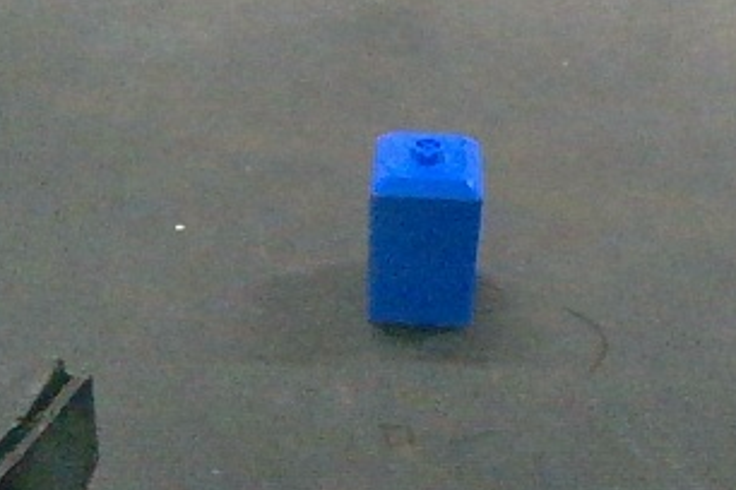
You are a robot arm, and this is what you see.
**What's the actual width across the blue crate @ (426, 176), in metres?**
approximately 0.043 metres

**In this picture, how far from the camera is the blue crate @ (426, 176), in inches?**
approximately 15.3 inches

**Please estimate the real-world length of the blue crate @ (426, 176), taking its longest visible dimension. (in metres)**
approximately 0.082 metres

